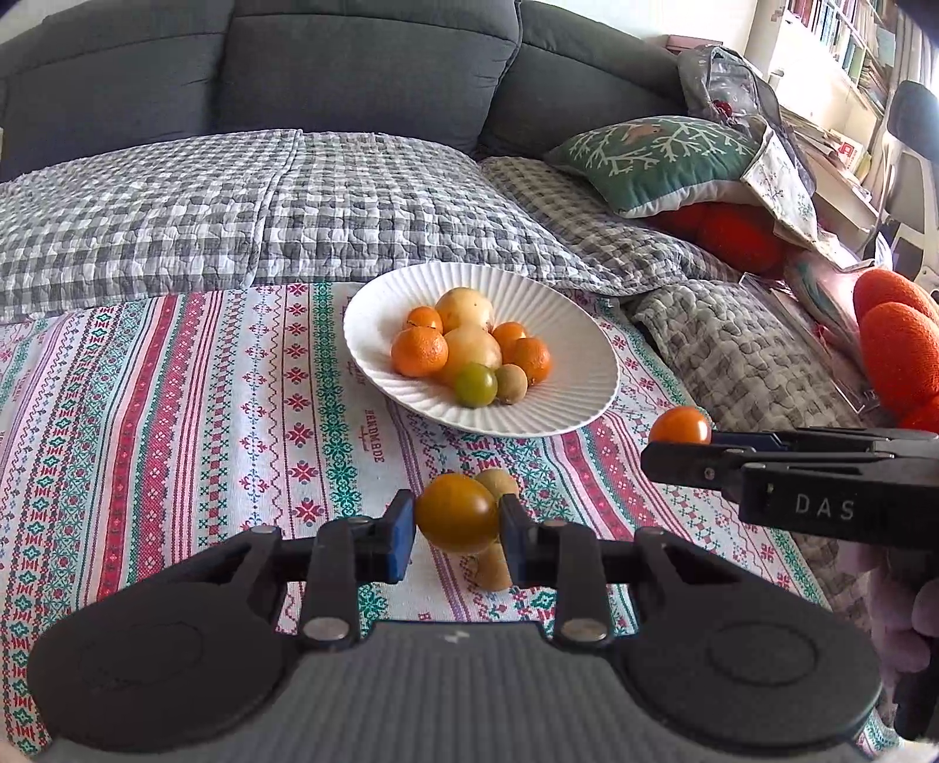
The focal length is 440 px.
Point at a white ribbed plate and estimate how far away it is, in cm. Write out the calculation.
Location: (581, 385)
Edge pixels: (346, 313), (617, 386)
Apparent size = √((617 − 346)² + (386 − 313)²) = 281 px
Real size ≈ 20.8 cm
Depth = focal length × real size / apparent size = 440 × 20.8 / 281 = 32.6 cm
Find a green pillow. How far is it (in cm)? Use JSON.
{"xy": [650, 165], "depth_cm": 49.9}
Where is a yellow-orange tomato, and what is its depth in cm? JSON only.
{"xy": [679, 425], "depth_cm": 17.9}
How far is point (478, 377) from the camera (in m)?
0.283
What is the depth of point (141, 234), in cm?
31.9
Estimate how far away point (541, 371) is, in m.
0.318
